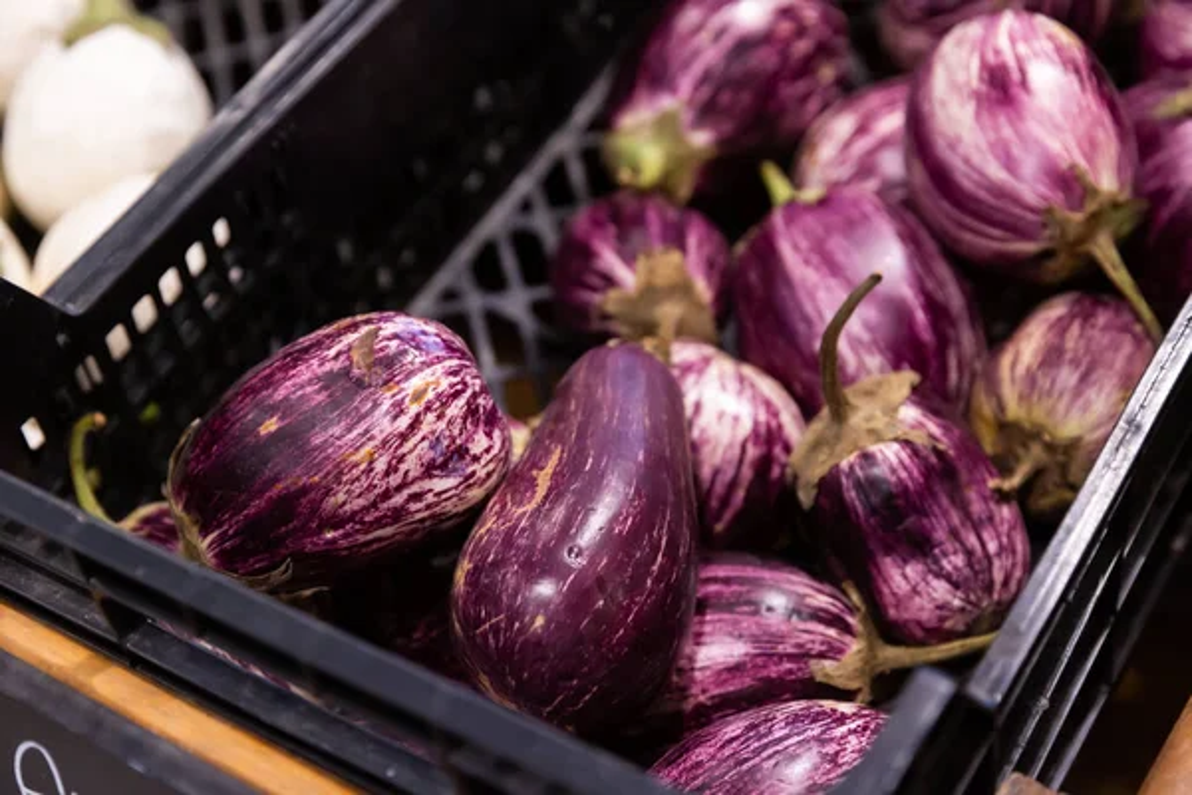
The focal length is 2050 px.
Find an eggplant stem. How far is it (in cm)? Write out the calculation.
Position in the image: (883, 654)
Edges: (811, 664), (996, 635)
Size in the image = sqrt((996 - 811)^2 + (664 - 635)^2) = 187 px
Actual size ≈ 6.9 cm
Depth = focal length * actual size / size in the image = 2050 * 6.9 / 187 = 75.6 cm
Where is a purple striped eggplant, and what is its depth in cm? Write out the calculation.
Position in the image: (587, 553)
Edges: (543, 716), (638, 346)
Size in the image = sqrt((638 - 543)^2 + (716 - 346)^2) = 382 px
Actual size ≈ 13.1 cm
Depth = focal length * actual size / size in the image = 2050 * 13.1 / 382 = 70.3 cm
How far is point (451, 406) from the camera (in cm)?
72.2
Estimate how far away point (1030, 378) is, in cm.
82.8
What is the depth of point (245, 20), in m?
1.118
